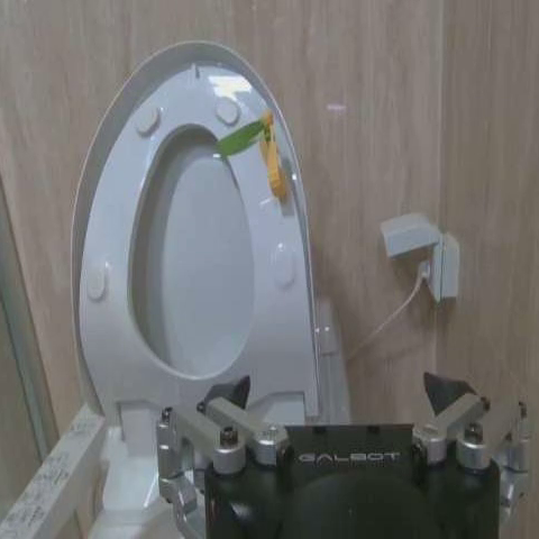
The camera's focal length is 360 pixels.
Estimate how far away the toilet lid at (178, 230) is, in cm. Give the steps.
True span ≈ 36.7 cm
Edge pixels: (74, 234), (307, 227)
Span in the image = √((307 - 74)² + (234 - 227)²) = 233 px
Depth = focal length × true span / span in the image = 360 × 36.7 / 233 = 56.7 cm
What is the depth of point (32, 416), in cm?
99.3
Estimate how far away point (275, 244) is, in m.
0.553
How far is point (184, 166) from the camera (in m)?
0.610
